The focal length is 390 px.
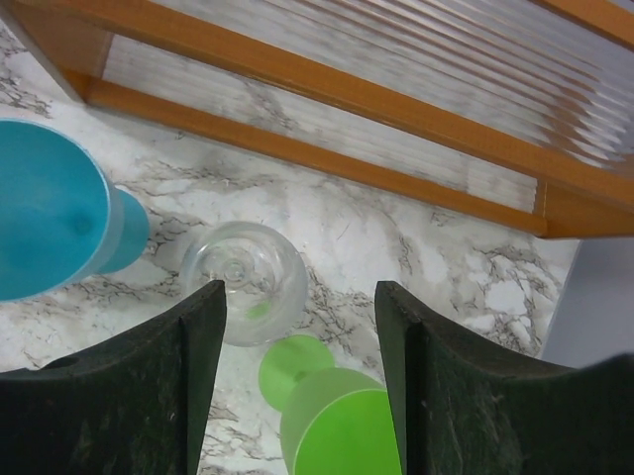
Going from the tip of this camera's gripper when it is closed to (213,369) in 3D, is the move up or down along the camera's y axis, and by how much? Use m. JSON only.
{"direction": "down", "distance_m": 0.025}

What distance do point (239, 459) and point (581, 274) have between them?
45.7 centimetres

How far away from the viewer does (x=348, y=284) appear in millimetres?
390

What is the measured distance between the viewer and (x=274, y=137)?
351mm

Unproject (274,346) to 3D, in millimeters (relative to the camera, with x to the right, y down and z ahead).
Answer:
(-41, 101, 364)

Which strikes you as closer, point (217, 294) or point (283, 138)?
point (217, 294)

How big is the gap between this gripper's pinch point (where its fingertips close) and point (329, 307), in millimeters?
240

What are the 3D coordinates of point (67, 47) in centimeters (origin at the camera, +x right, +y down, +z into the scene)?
(-16.7, -12.8, 25.7)

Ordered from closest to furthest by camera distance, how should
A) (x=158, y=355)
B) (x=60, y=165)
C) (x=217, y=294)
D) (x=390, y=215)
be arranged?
(x=158, y=355)
(x=217, y=294)
(x=60, y=165)
(x=390, y=215)

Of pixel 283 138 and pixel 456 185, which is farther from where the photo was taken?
pixel 456 185

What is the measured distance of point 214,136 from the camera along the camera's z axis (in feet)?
1.10

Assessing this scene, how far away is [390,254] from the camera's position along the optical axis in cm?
40.4

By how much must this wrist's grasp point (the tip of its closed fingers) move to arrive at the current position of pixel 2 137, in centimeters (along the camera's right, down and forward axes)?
(-13.9, -6.5, 2.9)

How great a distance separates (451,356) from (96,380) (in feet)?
0.20

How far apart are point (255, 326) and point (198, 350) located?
0.271 feet

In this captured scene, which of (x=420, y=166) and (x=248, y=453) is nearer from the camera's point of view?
(x=248, y=453)

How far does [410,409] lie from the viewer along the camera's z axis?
0.10 metres

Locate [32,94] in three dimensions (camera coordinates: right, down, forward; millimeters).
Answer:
(-236, -119, 317)

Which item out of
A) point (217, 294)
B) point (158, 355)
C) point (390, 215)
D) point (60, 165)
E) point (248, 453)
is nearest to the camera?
point (158, 355)

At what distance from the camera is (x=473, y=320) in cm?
42.9

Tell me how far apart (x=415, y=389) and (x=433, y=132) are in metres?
0.18

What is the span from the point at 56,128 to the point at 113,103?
5.5 centimetres

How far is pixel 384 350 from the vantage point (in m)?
0.13

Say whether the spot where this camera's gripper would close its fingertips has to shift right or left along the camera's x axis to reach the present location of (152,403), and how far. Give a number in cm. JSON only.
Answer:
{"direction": "left", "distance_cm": 2.7}

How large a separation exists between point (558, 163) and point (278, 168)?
230mm

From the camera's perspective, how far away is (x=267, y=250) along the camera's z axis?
7.72 inches

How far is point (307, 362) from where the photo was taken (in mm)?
369
